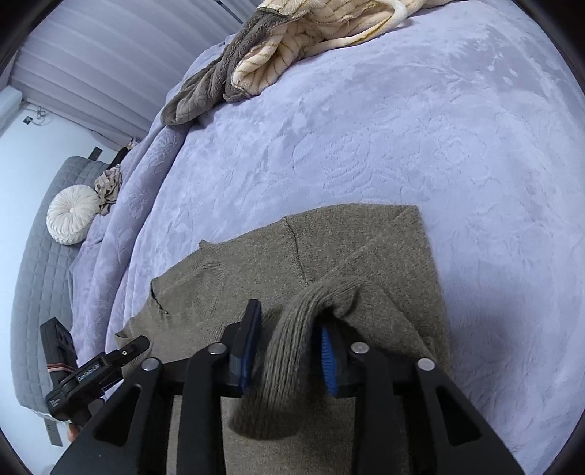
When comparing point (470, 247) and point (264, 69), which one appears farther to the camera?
point (264, 69)

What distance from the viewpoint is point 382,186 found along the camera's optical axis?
0.133m

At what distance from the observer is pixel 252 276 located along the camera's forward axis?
0.578 feet

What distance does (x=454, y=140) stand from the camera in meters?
0.106

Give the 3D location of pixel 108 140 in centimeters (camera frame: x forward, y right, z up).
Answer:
(137.8, -162.2, 99.5)

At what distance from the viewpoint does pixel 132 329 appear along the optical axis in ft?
0.936

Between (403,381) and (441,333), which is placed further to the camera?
(441,333)

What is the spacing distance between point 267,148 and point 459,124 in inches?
6.89

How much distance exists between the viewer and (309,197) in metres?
0.165

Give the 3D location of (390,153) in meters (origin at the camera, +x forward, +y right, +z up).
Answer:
(0.133, 0.071, 0.066)

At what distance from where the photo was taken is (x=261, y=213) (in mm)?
192

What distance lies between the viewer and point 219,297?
196mm

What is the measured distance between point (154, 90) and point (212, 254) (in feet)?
5.525

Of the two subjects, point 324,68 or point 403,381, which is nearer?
point 403,381

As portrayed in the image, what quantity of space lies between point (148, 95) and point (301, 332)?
1.841 metres

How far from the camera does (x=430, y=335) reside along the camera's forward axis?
0.288 feet

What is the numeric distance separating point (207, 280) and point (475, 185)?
0.234 m

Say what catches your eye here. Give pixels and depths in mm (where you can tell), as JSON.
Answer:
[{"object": "round white cushion", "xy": [71, 214]}, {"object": "sweater", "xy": [347, 249], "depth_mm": 131}]
